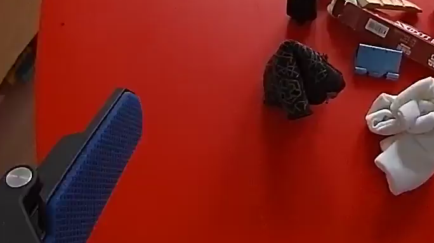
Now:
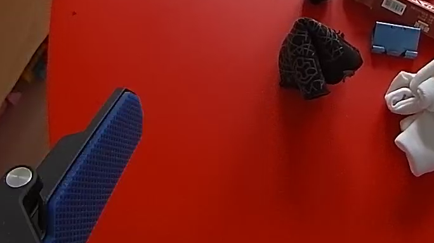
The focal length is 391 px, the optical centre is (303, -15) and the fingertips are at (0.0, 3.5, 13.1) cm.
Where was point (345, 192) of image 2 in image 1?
[327, 209]
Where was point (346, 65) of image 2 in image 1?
[329, 87]
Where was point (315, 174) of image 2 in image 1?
[298, 192]
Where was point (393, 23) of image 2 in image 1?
[376, 46]
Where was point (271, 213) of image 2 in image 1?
[256, 228]
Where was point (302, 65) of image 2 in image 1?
[286, 86]
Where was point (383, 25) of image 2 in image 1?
[366, 47]
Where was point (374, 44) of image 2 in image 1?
[357, 66]
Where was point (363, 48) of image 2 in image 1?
[346, 70]
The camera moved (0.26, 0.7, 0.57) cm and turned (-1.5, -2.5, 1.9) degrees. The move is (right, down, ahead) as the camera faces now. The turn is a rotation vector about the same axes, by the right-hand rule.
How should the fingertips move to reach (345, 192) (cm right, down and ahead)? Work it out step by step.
Same point in image 1: (327, 209)
Lens distortion: too large to triangulate
Depth by eye ≈ 19.6 cm
Right of the camera ≈ 2.3 cm
Down from the camera ≈ 11.6 cm
Offset = (right, down, depth) − fingertips = (2.3, 11.6, 19.6) − (0.0, 3.5, 13.1) = (2.3, 8.1, 6.5) cm
Would closing now pinch that exact spot? no
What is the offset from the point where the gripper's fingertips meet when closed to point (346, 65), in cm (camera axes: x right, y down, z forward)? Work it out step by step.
Same point in image 1: (329, 87)
Lens distortion: too large to triangulate
Depth by eye ≈ 20.3 cm
Right of the camera ≈ 2.3 cm
Down from the camera ≈ 4.3 cm
Offset = (right, down, depth) − fingertips = (2.3, 4.3, 20.3) − (0.0, 3.5, 13.1) = (2.3, 0.8, 7.2) cm
Would closing now pinch that exact spot? no
